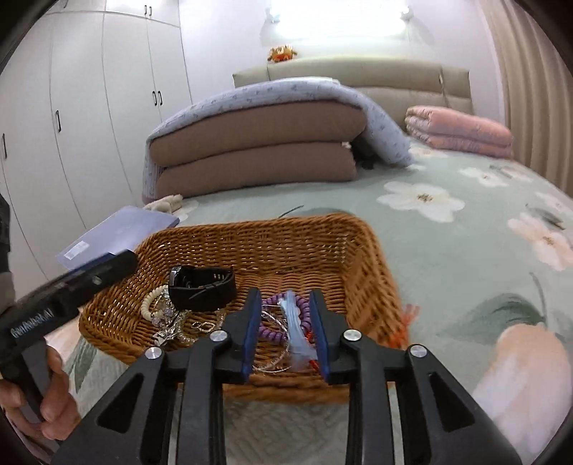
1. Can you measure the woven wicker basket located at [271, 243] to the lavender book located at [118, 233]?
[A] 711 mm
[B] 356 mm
B
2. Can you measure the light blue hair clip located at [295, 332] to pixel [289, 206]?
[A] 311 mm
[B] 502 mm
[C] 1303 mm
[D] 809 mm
A
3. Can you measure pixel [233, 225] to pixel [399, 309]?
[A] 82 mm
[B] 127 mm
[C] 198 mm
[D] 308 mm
C
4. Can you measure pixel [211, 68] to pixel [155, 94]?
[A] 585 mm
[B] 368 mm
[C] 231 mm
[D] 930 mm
A
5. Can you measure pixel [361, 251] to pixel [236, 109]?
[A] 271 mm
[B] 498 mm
B
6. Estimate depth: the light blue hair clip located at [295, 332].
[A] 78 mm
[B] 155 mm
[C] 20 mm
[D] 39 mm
B
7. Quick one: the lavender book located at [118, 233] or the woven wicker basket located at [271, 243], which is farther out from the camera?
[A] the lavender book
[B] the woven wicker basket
A
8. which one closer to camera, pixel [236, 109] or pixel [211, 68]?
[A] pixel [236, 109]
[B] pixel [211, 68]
A
